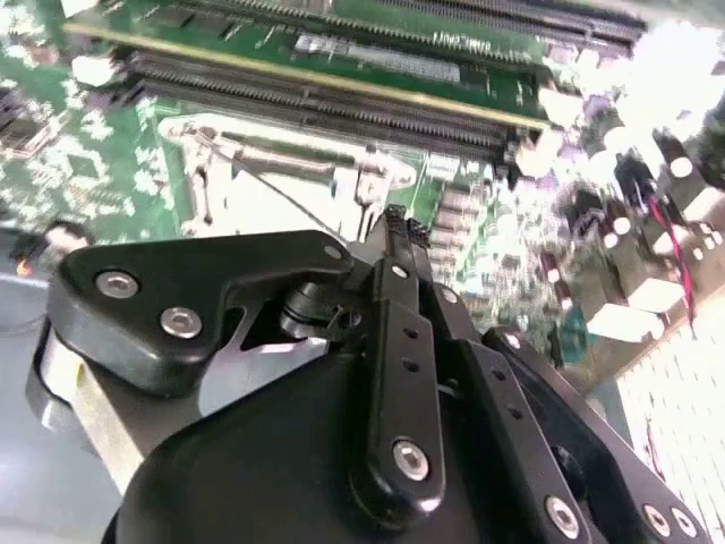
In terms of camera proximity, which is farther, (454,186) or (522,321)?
(522,321)

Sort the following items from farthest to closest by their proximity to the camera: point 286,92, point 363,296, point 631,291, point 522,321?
point 522,321, point 631,291, point 286,92, point 363,296

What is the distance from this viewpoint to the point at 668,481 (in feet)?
0.539

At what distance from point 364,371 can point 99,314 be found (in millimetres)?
44

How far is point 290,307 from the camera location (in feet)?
0.349

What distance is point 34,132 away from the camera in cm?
17.9

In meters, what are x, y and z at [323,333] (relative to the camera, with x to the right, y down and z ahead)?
(-0.009, 0.015, 0.109)

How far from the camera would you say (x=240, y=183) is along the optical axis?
0.184m

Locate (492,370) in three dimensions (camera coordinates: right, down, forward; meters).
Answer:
(0.027, 0.020, 0.091)

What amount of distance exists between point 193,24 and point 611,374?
0.220 metres

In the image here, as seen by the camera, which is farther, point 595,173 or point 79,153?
point 79,153

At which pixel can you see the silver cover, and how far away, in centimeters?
[282, 181], 18.0 centimeters

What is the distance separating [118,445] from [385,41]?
0.419ft

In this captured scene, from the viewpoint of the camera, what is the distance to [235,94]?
0.160 m

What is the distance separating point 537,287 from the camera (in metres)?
0.218

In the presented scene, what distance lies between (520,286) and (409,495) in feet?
0.585

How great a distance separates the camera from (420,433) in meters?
0.067

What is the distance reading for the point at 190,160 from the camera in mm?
181
